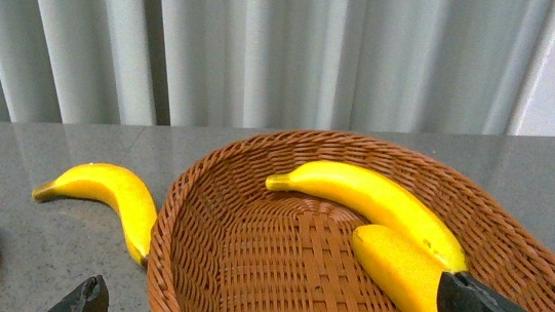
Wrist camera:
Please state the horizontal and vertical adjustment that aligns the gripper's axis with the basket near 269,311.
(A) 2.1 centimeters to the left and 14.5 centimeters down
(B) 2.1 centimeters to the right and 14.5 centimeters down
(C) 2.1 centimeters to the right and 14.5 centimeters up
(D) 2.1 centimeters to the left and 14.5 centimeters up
B
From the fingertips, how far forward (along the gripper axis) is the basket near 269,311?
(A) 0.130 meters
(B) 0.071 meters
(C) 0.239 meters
A
